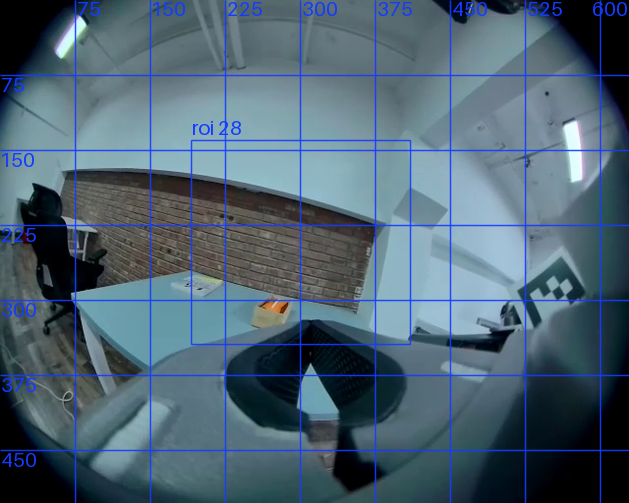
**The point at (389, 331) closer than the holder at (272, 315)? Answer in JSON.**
{"result": false}

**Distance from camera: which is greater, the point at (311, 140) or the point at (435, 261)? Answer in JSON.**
{"result": "point at (435, 261)"}

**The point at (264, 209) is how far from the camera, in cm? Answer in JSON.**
{"result_cm": 100.8}

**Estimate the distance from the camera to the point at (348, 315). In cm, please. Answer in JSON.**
{"result_cm": 89.6}

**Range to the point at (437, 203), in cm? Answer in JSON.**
{"result_cm": 82.7}

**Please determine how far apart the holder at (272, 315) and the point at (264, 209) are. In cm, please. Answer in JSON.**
{"result_cm": 75.1}

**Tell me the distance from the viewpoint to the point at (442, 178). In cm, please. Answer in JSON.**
{"result_cm": 85.4}

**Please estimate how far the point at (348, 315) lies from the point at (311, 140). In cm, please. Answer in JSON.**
{"result_cm": 123.5}

